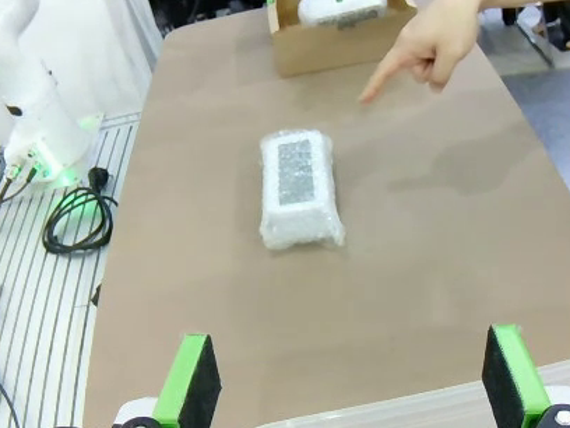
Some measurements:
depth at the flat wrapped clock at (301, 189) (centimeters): 57
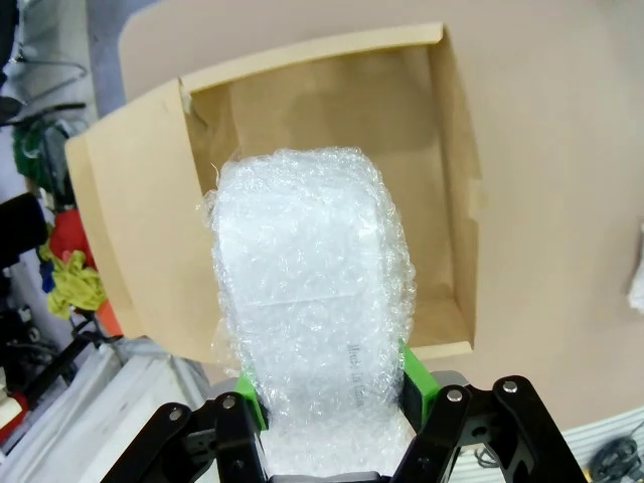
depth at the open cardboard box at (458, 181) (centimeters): 26
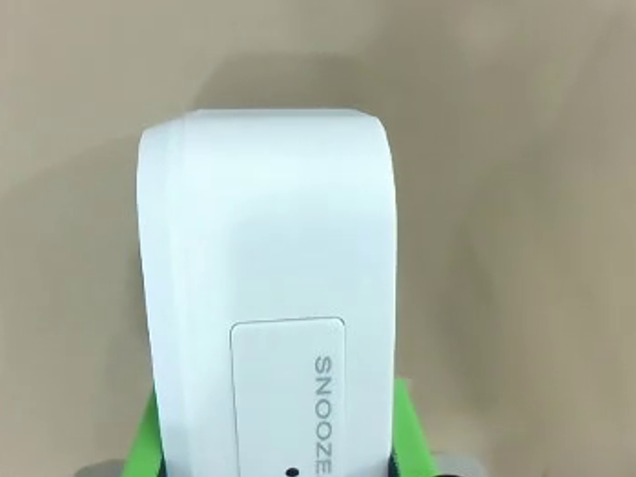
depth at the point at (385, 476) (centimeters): 12
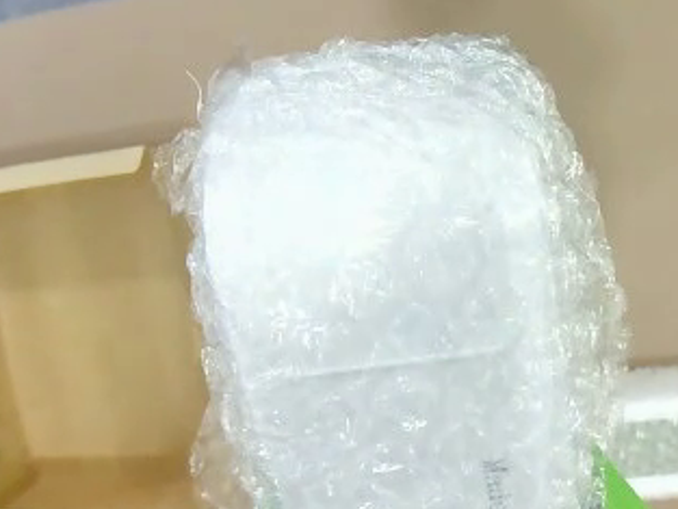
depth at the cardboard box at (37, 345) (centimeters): 57
